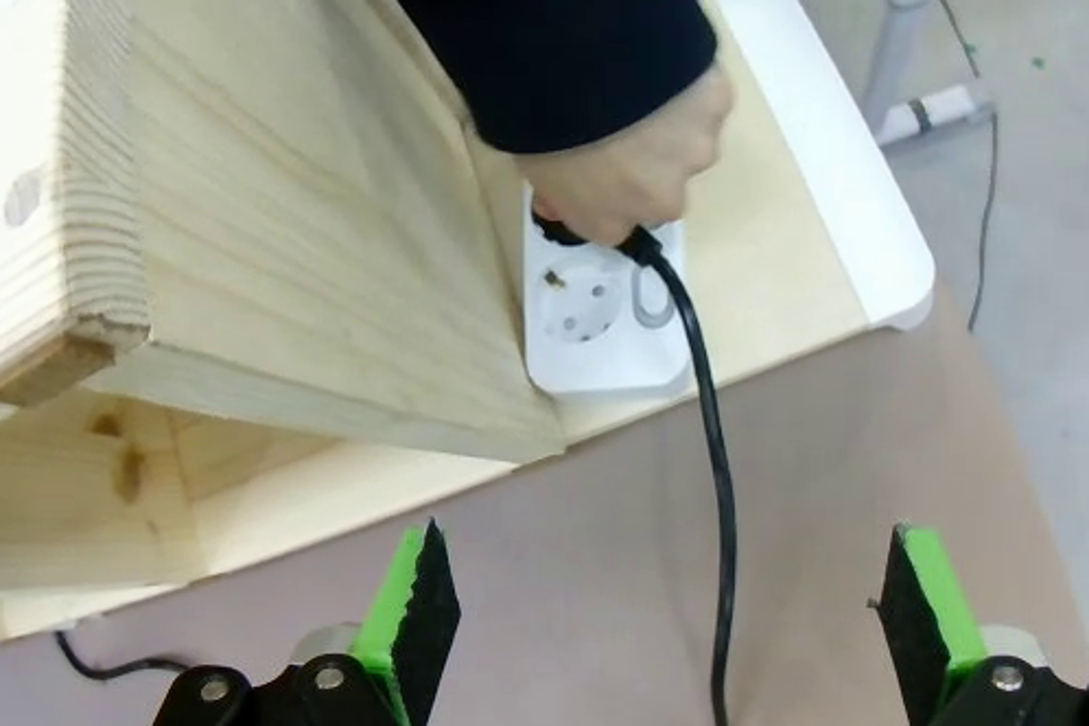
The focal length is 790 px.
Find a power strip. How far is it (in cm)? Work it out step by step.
Location: (589, 302)
Endpoints: (523, 295), (665, 291)
Size in pixels = √((665 - 523)² + (295 - 291)²) = 142 px
Actual size ≈ 6.1 cm
Depth = focal length × actual size / size in pixels = 790 × 6.1 / 142 = 33.9 cm
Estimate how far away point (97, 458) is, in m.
0.302
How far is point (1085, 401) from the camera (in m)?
1.248
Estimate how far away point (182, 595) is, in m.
0.422
